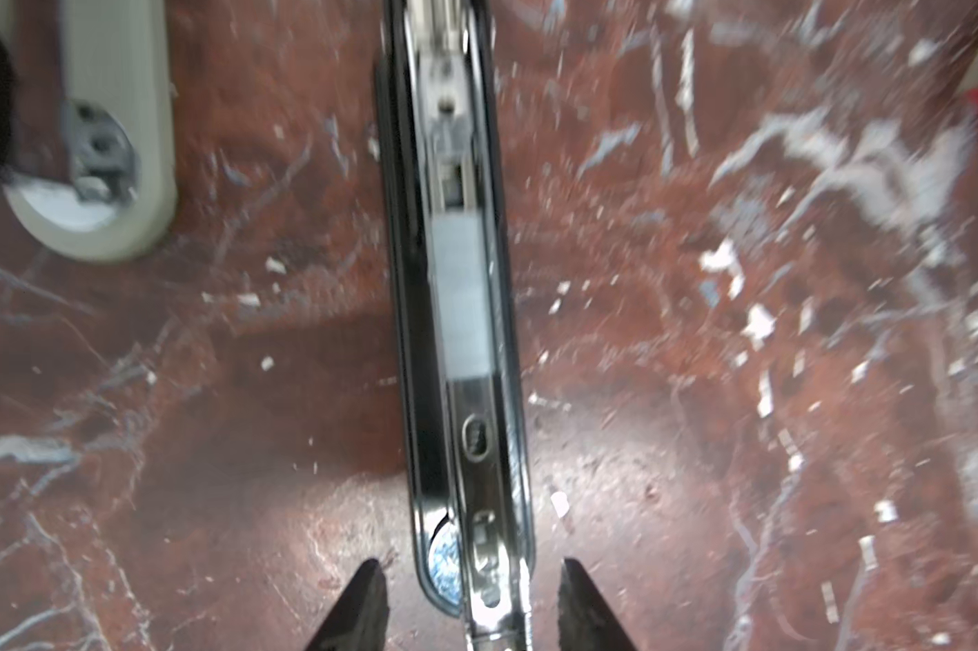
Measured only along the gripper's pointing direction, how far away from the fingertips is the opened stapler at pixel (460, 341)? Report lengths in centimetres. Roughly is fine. 3 cm
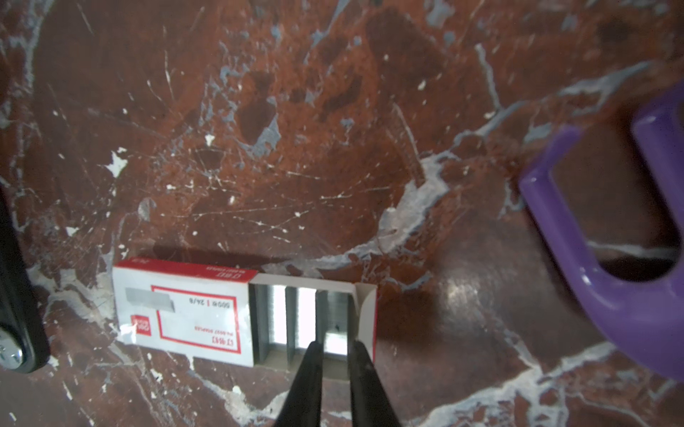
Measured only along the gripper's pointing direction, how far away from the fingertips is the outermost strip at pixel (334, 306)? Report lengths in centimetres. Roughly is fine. 1 cm
